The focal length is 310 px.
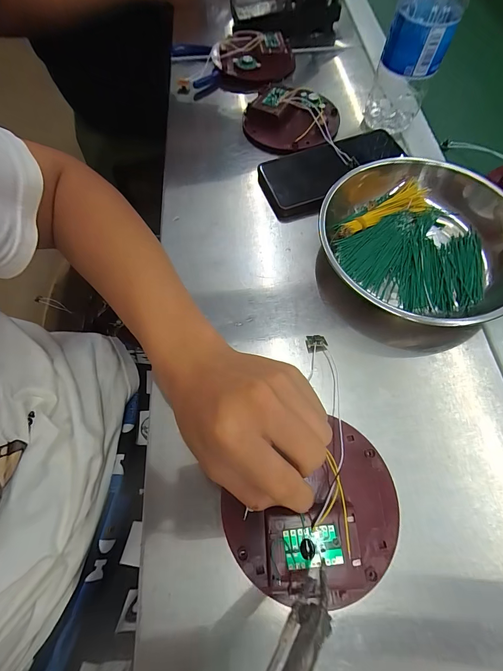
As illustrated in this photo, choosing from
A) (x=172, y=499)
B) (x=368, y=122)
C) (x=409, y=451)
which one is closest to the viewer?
(x=409, y=451)

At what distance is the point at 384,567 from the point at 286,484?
0.10m

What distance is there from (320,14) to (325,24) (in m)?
0.02

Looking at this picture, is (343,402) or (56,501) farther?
(56,501)

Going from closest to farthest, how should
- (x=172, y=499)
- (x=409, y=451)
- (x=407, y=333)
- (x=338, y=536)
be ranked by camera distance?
(x=338, y=536) → (x=409, y=451) → (x=407, y=333) → (x=172, y=499)

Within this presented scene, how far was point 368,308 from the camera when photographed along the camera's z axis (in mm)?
326

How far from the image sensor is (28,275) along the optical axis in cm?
69.6

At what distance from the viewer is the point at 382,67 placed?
0.34 metres

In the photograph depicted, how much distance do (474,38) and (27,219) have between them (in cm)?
46.2

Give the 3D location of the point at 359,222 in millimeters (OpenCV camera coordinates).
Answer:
(108, -113, 308)

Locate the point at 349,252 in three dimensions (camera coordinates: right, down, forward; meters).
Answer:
(0.096, -0.082, 0.302)

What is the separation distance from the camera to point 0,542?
0.895ft

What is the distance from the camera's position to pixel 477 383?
0.26 m

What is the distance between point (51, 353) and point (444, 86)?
0.54 meters

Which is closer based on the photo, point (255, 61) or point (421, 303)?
point (421, 303)

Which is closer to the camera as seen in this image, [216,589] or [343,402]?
[343,402]

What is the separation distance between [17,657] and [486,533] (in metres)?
0.40

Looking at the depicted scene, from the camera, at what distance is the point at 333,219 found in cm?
31.5

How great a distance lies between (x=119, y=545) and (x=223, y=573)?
180 mm

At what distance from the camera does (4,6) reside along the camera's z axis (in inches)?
25.37

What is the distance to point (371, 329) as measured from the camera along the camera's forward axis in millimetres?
332

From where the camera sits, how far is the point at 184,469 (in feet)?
1.87

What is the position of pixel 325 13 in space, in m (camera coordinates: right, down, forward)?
(0.115, -0.502, 0.482)
